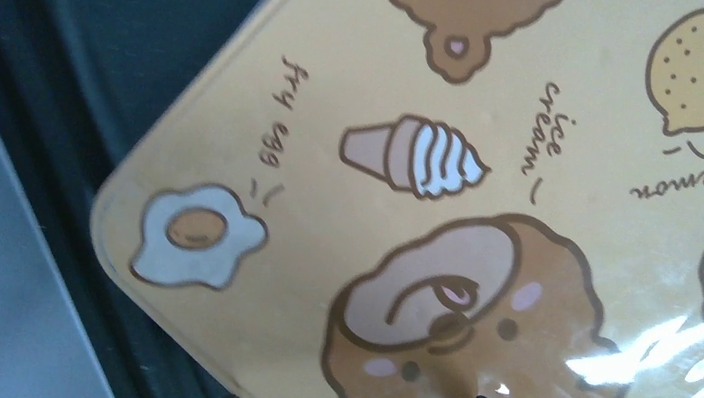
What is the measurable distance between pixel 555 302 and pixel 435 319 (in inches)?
1.31

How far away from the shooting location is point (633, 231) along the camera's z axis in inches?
4.15

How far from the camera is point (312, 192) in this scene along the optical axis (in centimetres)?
10.1

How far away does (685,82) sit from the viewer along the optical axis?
3.95 inches

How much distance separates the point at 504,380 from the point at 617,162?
65 mm

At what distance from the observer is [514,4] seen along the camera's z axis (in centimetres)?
9.7

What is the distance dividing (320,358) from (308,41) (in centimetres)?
8.3

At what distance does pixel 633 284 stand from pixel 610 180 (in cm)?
3.1

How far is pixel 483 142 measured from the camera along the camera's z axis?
100mm

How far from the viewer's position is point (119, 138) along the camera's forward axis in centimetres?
11.2

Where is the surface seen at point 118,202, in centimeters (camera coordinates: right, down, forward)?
(-6.0, 0.1, 10.1)

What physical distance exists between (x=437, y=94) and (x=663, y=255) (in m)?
0.078

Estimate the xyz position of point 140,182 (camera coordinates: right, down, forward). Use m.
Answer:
(-0.054, -0.004, 0.101)

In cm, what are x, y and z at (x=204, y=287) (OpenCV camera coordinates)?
(-3.9, 2.3, 10.4)

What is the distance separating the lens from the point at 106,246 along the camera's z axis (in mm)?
103

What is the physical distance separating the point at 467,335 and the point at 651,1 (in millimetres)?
98

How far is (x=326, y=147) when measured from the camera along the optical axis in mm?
100

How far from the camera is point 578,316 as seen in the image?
10.6 cm
